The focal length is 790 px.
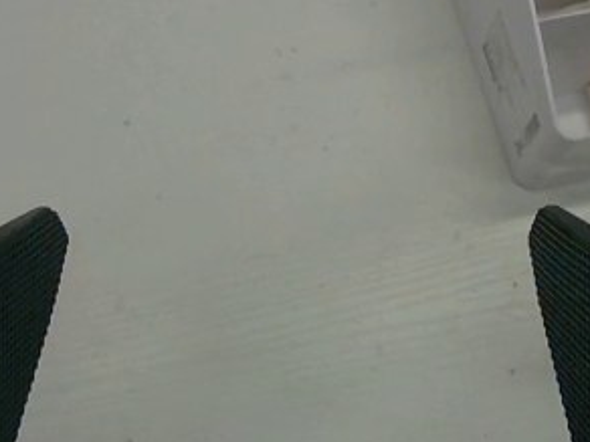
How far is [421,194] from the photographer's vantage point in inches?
15.38

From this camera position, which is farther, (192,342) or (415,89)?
(415,89)

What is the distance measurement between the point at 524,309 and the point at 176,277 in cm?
16.5

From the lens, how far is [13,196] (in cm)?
39.2

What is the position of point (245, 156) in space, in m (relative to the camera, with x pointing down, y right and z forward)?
(-0.033, -0.025, 0.397)

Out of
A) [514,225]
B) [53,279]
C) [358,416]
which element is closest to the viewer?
[53,279]

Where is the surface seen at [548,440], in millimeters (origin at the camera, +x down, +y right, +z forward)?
(97, 113, 357)

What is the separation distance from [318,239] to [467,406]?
10.3 centimetres

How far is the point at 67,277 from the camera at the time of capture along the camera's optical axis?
0.380 metres

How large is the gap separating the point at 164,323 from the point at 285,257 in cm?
6.4

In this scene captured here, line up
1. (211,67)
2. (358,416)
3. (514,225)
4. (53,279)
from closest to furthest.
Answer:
1. (53,279)
2. (358,416)
3. (514,225)
4. (211,67)

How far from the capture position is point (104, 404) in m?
0.364

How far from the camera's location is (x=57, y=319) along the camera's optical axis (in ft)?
1.229

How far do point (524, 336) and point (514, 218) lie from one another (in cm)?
5.7

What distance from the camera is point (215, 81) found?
40.9 centimetres

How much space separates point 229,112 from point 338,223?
81mm

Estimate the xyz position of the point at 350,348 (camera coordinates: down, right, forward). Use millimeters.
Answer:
(58, 26, 369)

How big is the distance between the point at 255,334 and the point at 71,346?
0.275ft

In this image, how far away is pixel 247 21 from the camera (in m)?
0.419

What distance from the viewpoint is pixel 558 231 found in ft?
0.421

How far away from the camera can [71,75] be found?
411mm

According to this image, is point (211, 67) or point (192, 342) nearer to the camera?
point (192, 342)

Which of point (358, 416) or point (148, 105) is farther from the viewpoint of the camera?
point (148, 105)
